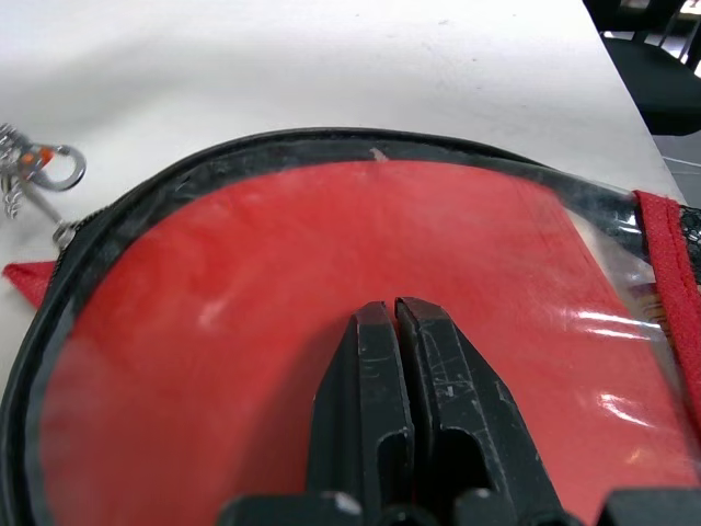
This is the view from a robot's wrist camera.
1. At what distance from the camera does the table tennis paddle at (329, 285) appear? A rough figure will do. Don't use digits.
one hundred fourteen millimetres
2. What depth does the camera see point (689, 426) at? A rough figure will do. Don't use digits.
ninety-six millimetres
3. Using depth, how far is point (95, 318) from the table tennis paddle at (329, 285)? A rough figure will do. Don't use digits.
fifty-eight millimetres
4. How far is point (619, 445) from point (689, 426)? A rough figure will do. Don't use digits.
nineteen millimetres
5. If I'm looking through this camera, how far away is point (668, 457)? A rough figure will do. Don't use digits.
ninety-two millimetres
